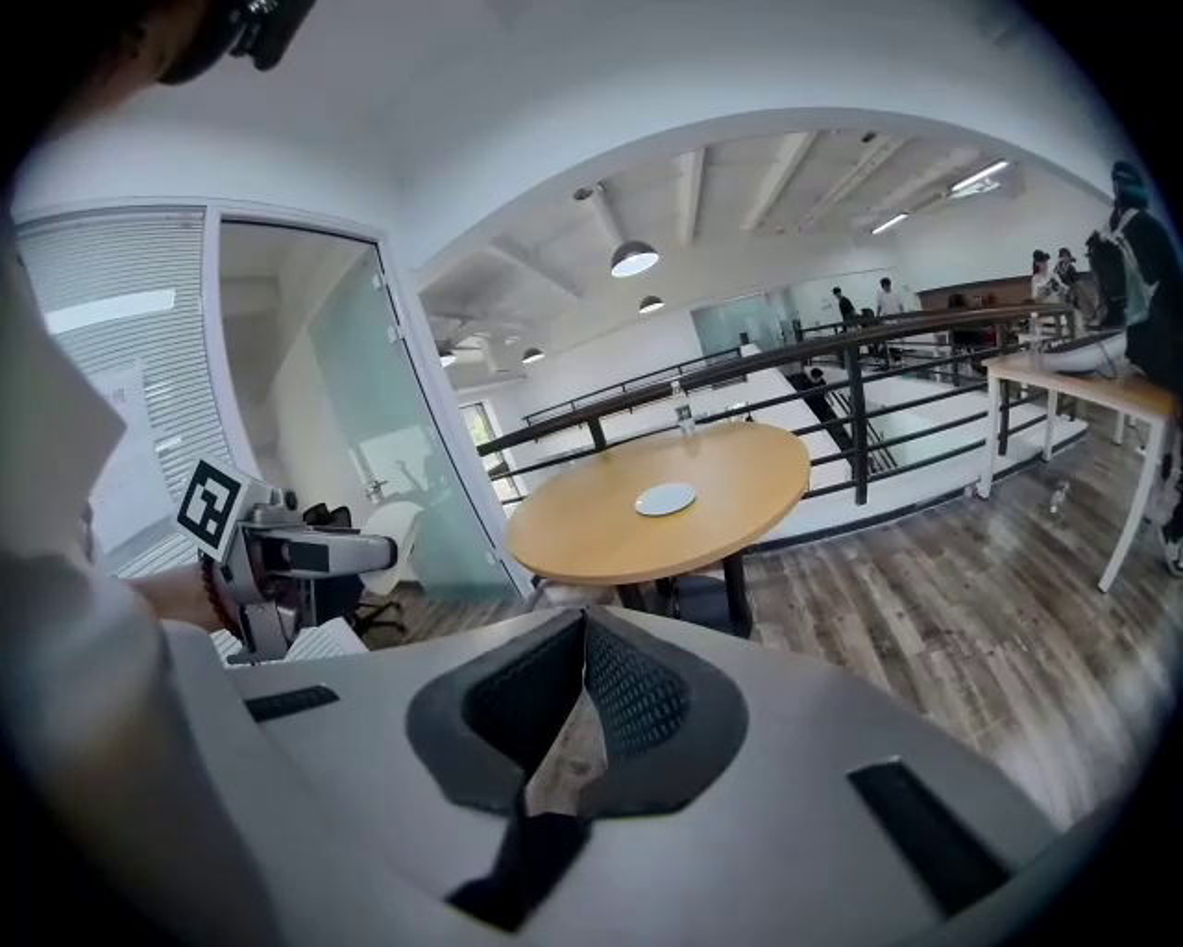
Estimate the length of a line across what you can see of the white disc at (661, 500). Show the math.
Physical size ≈ 14.8 cm
Endpoints: (636, 500), (694, 500)
Apparent size = 694 − 636 = 58 px
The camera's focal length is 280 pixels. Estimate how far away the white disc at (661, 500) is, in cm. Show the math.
Depth = focal length × physical size ÷ apparent size = 280 × 14.8 ÷ 58 = 71.4 cm
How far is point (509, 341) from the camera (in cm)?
500.4
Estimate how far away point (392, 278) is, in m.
1.17
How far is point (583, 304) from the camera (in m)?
6.11
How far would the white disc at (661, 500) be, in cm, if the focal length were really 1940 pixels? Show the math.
Depth = focal length × physical size ÷ apparent size = 1940 × 14.8 ÷ 58 = 495.0 cm
